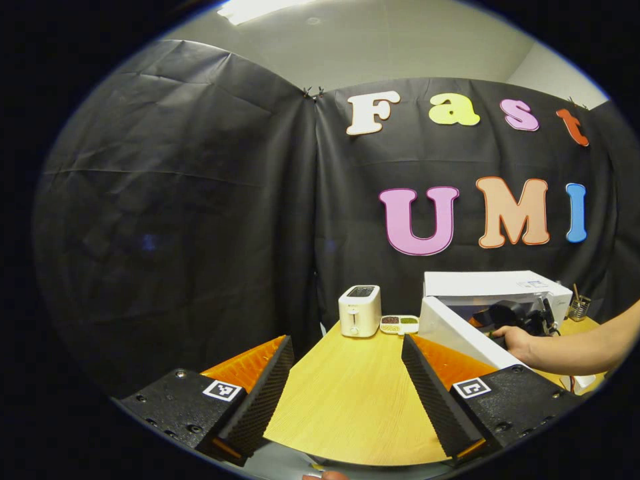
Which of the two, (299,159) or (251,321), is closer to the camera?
(251,321)

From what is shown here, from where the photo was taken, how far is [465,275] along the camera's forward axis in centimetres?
50.1

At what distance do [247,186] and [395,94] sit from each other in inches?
33.83

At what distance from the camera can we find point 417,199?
74.3 cm

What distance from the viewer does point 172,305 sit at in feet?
1.352

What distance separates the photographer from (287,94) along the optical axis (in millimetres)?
794

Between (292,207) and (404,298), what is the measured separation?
0.604 metres

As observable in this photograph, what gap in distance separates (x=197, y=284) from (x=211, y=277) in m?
0.050

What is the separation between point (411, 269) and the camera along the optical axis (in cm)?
76.7

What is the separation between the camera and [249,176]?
2.109ft

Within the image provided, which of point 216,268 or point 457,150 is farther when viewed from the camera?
point 457,150

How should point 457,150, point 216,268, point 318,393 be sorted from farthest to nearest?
point 457,150 → point 216,268 → point 318,393

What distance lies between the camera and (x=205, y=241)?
0.514 meters

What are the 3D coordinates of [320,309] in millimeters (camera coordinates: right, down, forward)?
(-4, 350, 910)

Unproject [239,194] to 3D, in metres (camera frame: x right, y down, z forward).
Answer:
(-0.250, -0.158, 0.612)

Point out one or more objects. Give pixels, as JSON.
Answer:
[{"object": "door", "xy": [459, 333]}]

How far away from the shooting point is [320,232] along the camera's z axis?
0.915 m

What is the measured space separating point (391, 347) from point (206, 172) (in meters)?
0.799
